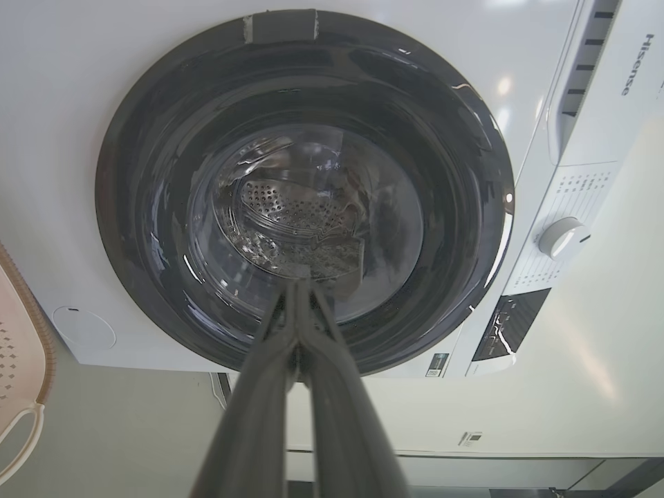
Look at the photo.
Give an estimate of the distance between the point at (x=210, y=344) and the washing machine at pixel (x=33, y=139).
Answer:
Approximately 357 millimetres.
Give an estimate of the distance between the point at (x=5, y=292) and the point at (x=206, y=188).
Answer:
Approximately 273 millimetres.
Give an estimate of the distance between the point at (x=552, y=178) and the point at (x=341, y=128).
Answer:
Approximately 255 millimetres.
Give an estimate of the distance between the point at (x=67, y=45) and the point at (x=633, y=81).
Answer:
Approximately 576 millimetres.
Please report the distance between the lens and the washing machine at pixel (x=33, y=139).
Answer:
About 360 millimetres from the camera.
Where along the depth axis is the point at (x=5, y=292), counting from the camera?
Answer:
Approximately 362 millimetres.
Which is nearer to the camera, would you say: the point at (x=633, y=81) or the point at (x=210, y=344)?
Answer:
I'd say the point at (x=633, y=81).
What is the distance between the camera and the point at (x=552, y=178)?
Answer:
It's about 410 millimetres away.
